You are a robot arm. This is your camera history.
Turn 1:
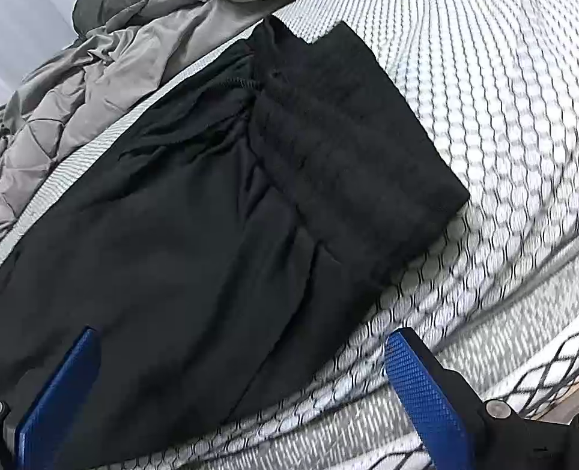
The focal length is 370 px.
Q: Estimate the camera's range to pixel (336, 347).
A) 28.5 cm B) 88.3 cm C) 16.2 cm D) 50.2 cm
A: C) 16.2 cm
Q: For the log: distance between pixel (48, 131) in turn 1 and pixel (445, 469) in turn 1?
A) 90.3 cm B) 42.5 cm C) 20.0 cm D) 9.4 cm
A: A) 90.3 cm
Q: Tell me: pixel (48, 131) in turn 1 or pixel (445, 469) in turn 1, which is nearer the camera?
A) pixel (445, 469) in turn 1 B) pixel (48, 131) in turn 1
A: A) pixel (445, 469) in turn 1
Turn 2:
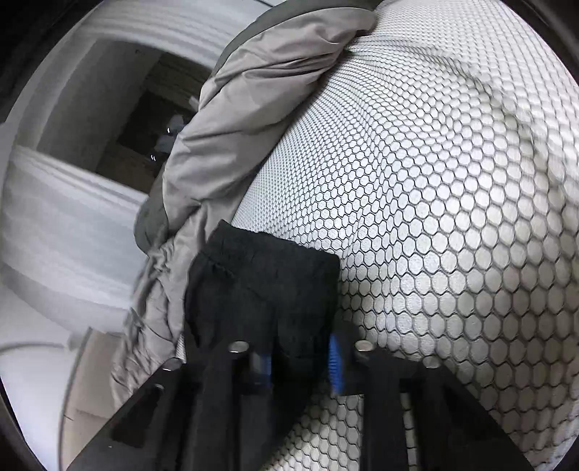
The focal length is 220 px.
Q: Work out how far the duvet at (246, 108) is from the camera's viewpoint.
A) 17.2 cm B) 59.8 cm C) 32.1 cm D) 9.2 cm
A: C) 32.1 cm
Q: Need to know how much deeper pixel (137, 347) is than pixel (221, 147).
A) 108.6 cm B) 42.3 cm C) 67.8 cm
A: B) 42.3 cm
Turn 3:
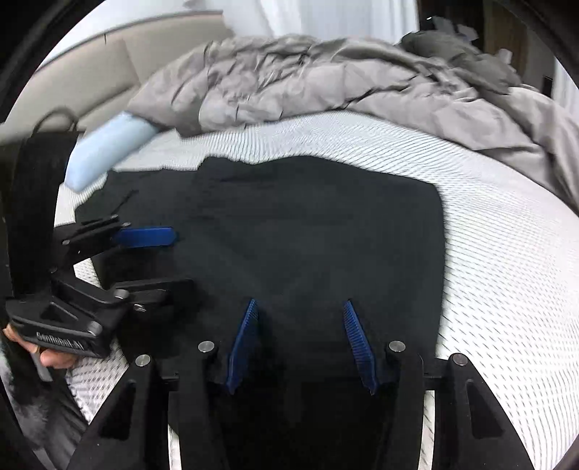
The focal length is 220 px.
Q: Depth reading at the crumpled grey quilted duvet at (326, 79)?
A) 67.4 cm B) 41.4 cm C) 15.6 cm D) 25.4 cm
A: B) 41.4 cm
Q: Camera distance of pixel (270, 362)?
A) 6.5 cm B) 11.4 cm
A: B) 11.4 cm
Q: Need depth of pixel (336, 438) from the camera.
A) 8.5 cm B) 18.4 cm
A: A) 8.5 cm
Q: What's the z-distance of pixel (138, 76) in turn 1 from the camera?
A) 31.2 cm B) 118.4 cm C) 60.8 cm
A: C) 60.8 cm
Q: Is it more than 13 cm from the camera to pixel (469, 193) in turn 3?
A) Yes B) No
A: A) Yes
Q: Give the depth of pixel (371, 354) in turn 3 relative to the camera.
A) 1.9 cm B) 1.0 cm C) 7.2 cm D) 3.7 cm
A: C) 7.2 cm
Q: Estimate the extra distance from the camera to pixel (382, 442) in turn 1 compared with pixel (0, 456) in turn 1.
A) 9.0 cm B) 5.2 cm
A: A) 9.0 cm
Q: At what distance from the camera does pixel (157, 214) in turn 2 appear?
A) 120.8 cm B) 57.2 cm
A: B) 57.2 cm
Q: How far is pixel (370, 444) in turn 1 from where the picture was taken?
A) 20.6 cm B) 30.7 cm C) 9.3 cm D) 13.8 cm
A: D) 13.8 cm
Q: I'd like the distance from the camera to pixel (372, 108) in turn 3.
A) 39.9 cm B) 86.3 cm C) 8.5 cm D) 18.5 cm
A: A) 39.9 cm
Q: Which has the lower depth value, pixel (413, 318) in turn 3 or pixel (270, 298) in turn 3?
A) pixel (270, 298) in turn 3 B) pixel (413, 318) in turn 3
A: B) pixel (413, 318) in turn 3
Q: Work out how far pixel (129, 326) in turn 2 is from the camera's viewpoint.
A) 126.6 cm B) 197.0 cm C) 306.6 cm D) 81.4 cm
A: D) 81.4 cm
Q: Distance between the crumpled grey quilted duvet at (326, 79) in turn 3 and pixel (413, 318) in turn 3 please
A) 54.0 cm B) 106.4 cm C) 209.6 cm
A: A) 54.0 cm
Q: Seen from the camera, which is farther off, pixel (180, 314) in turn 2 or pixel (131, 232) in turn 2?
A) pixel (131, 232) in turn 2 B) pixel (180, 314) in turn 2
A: A) pixel (131, 232) in turn 2
